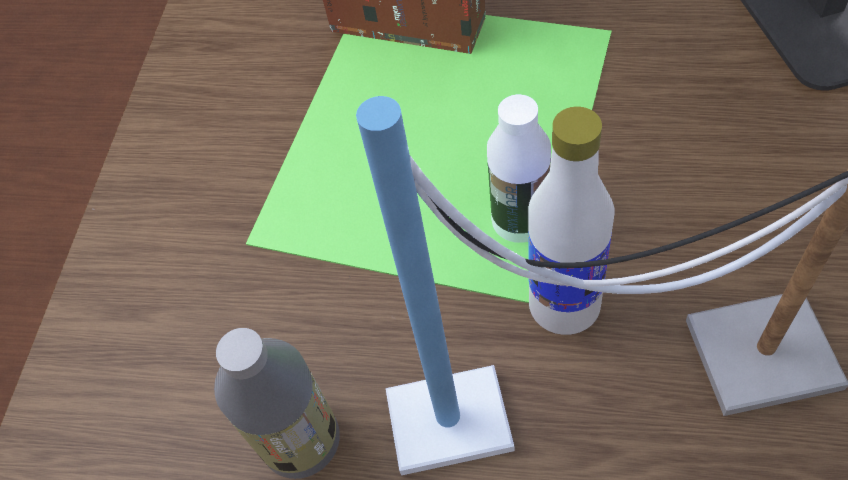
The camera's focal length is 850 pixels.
Tell me if the spot at pixel (518, 329) is beyond 60 in from the camera.
A: No
B: Yes
-> A
Which is closer to where the photo was taken from, the spot at pixel (438, 244) or the spot at pixel (501, 262)?
A: the spot at pixel (438, 244)
B: the spot at pixel (501, 262)
-> B
Compare the spot at pixel (836, 77) with the bottle located at (275, 403): which one is closer to the camera?
A: the bottle located at (275, 403)
B: the spot at pixel (836, 77)
-> A
